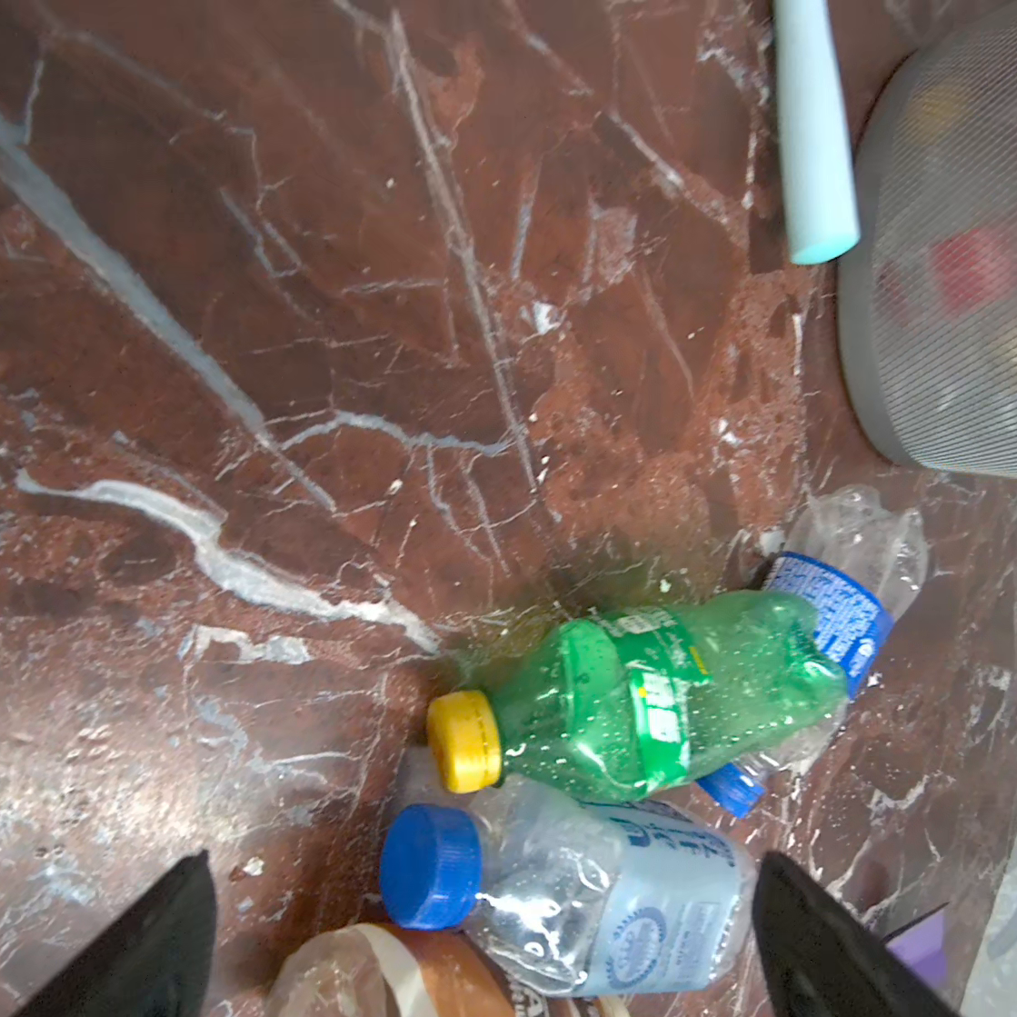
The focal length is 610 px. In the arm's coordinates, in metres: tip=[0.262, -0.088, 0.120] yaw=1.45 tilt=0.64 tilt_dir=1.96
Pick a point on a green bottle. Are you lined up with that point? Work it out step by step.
Green bottle: at (659, 691)
Where the gripper would land if lowered straight down: (275, 669)
Offset right in the image ~ 0.109 m
Offset up in the image ~ -0.014 m
Image right, in the arm's axes = (cos(yaw), sin(yaw)) = (cos(1.45), sin(1.45)) = (0.121, 0.993)
Image up, in the arm's axes = (-sin(yaw), cos(yaw)) = (-0.993, 0.121)
Move = offset right * image right + offset up * image up = 0.109 * (0.121, 0.993) + (-0.014) * (-0.993, 0.121) = (0.027, 0.107) m
New position = tip + move = (0.262, -0.088) + (0.027, 0.107) = (0.289, 0.019) m
Distance to move = sqrt(0.027**2 + 0.107**2) = 0.110 m
Lined up (within 0.02 m)? 0.110 >= 0.02, so no
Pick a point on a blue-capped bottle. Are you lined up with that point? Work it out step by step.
Blue-capped bottle: at (598, 895)
Where the gripper would land if lowered straight down: (275, 669)
Offset right in the image ~ 0.083 m
Offset up in the image ~ -0.072 m
Image right, in the arm's axes = (cos(yaw), sin(yaw)) = (cos(1.45), sin(1.45)) = (0.121, 0.993)
Image up, in the arm's axes = (-sin(yaw), cos(yaw)) = (-0.993, 0.121)
Move = offset right * image right + offset up * image up = 0.083 * (0.121, 0.993) + (-0.072) * (-0.993, 0.121) = (0.082, 0.074) m
New position = tip + move = (0.262, -0.088) + (0.082, 0.074) = (0.344, -0.014) m
Distance to move = sqrt(0.082**2 + 0.074**2) = 0.110 m
Lined up (within 0.02 m)? 0.110 >= 0.02, so no
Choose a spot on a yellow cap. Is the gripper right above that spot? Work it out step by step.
Yellow cap: at (459, 717)
Where the gripper would land if lowered straight down: (275, 669)
Offset right in the image ~ 0.051 m
Offset up in the image ~ -0.019 m
Image right, in the arm's axes = (cos(yaw), sin(yaw)) = (cos(1.45), sin(1.45)) = (0.121, 0.993)
Image up, in the arm's axes = (-sin(yaw), cos(yaw)) = (-0.993, 0.121)
Move = offset right * image right + offset up * image up = 0.051 * (0.121, 0.993) + (-0.019) * (-0.993, 0.121) = (0.025, 0.048) m
New position = tip + move = (0.262, -0.088) + (0.025, 0.048) = (0.287, -0.040) m
Distance to move = sqrt(0.025**2 + 0.048**2) = 0.054 m
Lined up (within 0.02 m)? 0.054 >= 0.02, so no
